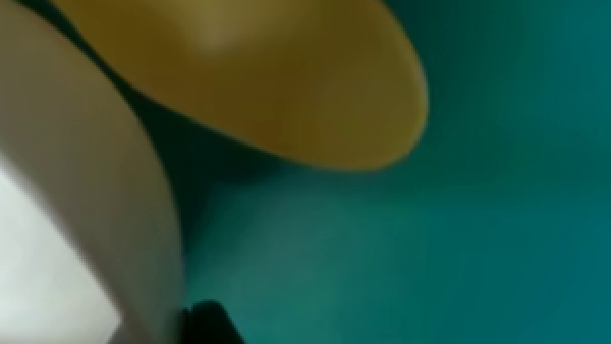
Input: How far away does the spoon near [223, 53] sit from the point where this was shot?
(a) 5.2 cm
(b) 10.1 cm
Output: (b) 10.1 cm
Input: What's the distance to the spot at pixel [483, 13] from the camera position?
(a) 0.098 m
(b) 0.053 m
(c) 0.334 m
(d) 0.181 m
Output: (a) 0.098 m
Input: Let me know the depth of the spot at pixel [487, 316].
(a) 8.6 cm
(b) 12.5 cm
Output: (b) 12.5 cm
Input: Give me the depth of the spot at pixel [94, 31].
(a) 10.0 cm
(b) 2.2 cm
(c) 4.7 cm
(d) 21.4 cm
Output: (a) 10.0 cm
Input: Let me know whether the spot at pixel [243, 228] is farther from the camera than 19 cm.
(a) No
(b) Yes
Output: (a) No
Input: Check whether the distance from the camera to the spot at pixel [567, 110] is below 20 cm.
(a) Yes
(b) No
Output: (a) Yes
